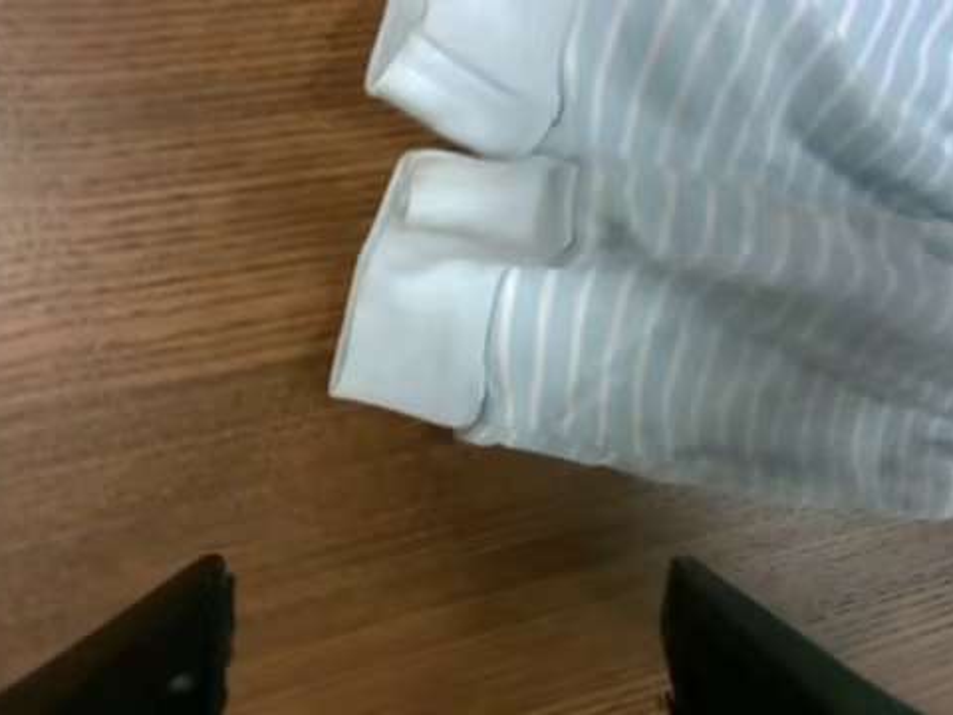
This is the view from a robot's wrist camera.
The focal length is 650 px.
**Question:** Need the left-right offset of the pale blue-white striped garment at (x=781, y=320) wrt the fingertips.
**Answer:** From here, 8.9 cm right.

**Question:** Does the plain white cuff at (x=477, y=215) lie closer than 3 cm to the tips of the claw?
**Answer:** nope

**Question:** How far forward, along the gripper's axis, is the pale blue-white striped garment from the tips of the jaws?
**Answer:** 9.1 cm more.

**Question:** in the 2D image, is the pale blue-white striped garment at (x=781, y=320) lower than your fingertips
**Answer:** Nope.

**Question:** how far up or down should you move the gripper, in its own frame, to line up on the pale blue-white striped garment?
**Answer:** You need 0.5 cm up.

